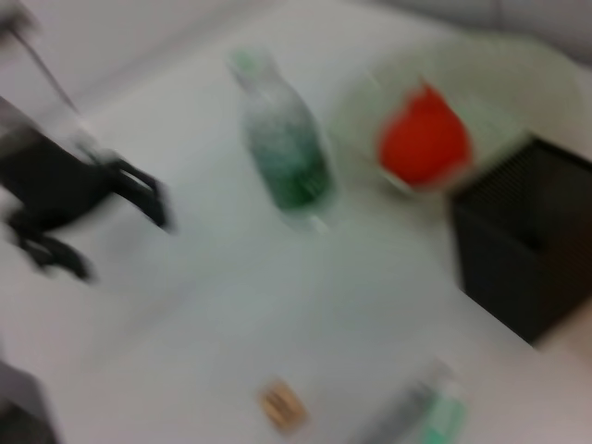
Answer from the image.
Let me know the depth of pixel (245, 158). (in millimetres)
The camera is 614 millimetres from pixel (245, 158).

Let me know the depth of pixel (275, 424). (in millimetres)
The camera is 383 millimetres from pixel (275, 424).

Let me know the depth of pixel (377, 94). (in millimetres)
The camera is 567 millimetres from pixel (377, 94).

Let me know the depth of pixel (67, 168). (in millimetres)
The camera is 431 millimetres from pixel (67, 168).

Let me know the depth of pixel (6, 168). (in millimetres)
The camera is 418 millimetres from pixel (6, 168).

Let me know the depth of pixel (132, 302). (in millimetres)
The camera is 508 millimetres from pixel (132, 302).

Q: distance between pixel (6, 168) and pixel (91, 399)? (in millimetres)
Roughly 190 millimetres.

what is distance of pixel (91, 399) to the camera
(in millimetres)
Somewhere near 449 millimetres.

